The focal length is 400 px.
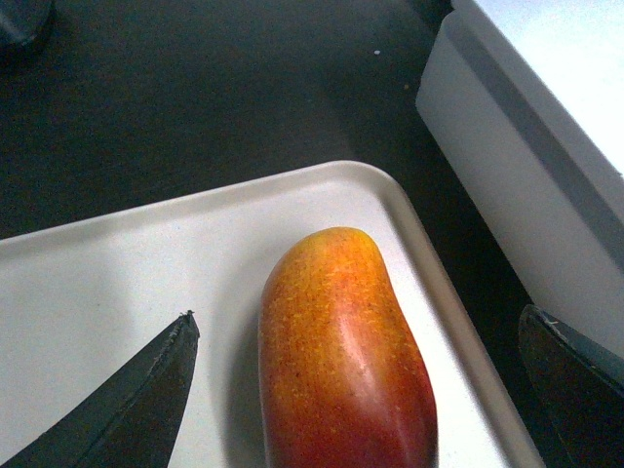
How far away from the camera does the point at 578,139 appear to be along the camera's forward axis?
12.7 cm

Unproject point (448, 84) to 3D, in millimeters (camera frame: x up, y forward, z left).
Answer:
(76, 189, -61)

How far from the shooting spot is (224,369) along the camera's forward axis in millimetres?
171

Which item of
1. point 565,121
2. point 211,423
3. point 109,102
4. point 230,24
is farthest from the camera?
point 230,24

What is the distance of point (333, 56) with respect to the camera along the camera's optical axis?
10.85 inches

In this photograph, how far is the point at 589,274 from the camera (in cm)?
13.5

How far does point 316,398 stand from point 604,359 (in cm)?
7.1

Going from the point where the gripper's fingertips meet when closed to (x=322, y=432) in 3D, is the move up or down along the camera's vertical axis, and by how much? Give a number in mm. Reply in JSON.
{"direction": "down", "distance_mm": 31}

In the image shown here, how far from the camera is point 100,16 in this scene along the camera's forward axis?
28.6cm

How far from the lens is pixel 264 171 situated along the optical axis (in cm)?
22.6

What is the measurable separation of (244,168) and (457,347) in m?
0.15

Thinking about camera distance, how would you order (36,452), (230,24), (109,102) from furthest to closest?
(230,24) > (109,102) > (36,452)

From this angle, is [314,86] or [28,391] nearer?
[28,391]

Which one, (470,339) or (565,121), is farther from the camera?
(470,339)

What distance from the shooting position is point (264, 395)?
0.12 metres

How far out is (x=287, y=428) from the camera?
11.3 cm

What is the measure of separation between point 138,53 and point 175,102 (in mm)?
58

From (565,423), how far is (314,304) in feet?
0.24

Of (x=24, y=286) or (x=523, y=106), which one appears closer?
(x=523, y=106)

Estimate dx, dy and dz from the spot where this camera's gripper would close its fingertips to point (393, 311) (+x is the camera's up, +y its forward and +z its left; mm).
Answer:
(-2, 36, -16)

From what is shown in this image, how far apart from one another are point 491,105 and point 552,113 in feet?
0.11

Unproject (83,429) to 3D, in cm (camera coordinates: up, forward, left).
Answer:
(-3.1, 6.5, 4.0)

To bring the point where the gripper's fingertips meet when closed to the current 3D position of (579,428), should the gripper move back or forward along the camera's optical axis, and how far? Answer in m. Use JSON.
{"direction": "back", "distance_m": 0.020}

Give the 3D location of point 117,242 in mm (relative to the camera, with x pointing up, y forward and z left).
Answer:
(0, 197, 103)

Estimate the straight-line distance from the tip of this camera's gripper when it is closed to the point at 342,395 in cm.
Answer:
2.5

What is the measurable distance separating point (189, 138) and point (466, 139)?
15.7 cm

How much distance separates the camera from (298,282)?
13.5cm
